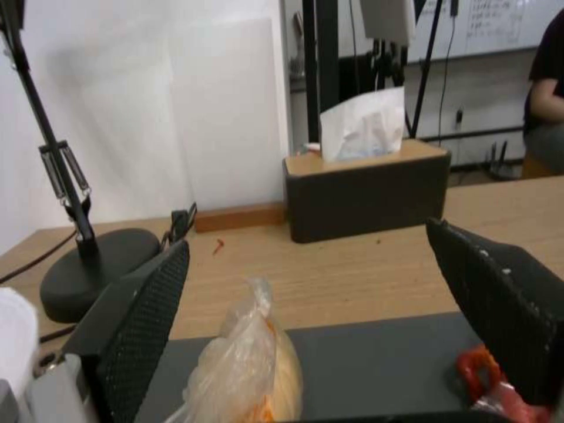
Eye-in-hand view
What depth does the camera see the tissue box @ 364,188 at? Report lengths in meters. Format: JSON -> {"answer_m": 0.407}
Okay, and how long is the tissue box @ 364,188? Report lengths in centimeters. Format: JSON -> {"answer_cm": 23.8}
